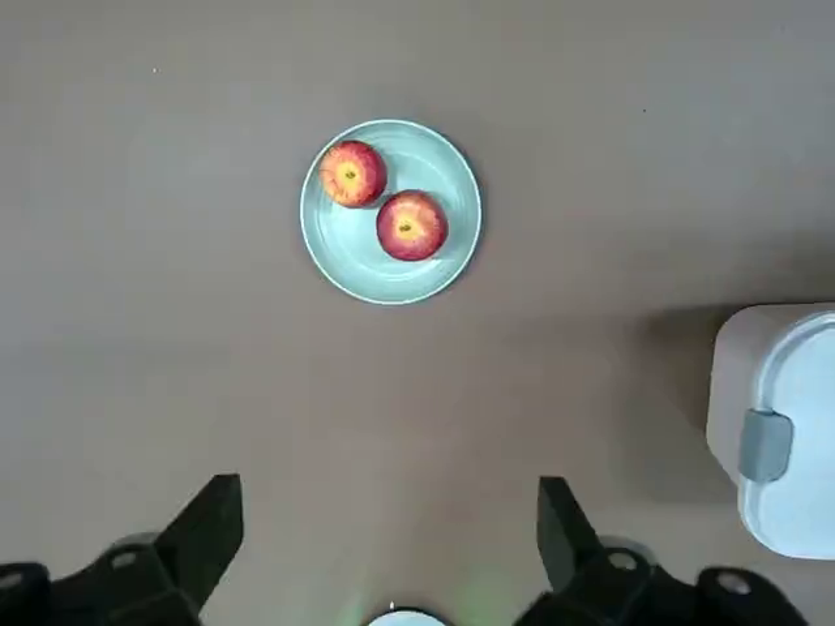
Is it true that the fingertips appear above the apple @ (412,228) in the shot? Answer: No
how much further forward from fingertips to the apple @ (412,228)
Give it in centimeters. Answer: About 37.4 cm
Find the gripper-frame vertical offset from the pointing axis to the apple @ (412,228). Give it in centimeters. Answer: 9.7 cm up
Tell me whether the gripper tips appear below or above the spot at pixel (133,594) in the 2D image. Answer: Above
